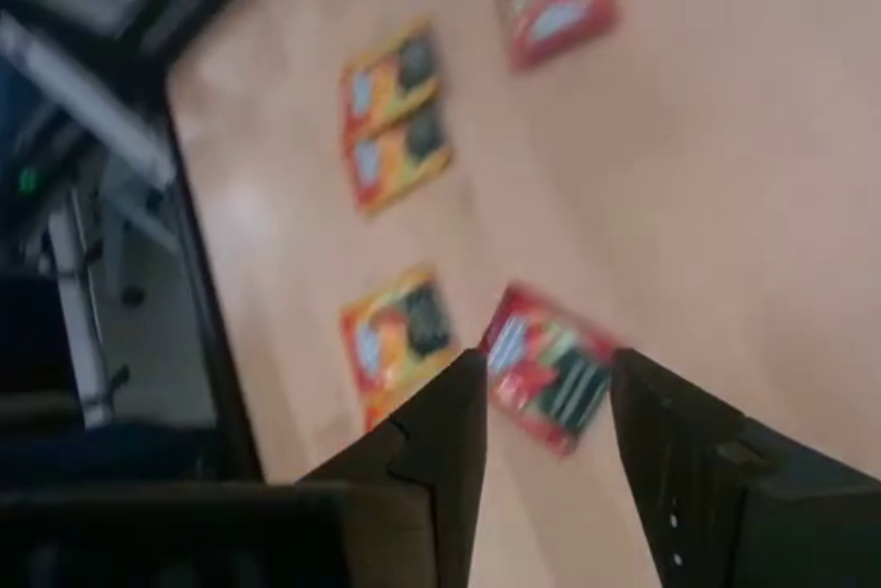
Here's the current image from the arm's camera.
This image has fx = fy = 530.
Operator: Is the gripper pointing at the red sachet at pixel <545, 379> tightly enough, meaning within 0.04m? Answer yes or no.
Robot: No
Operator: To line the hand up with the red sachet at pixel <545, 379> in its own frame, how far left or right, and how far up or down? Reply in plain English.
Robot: In gripper coordinates, pointing the fingers straight at the red sachet at pixel <545, 379> calls for a shift of 0.012m right and 0.089m down.
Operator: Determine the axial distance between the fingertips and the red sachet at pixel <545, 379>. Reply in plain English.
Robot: To be level with the red sachet at pixel <545, 379>, the gripper must still advance 0.154m.
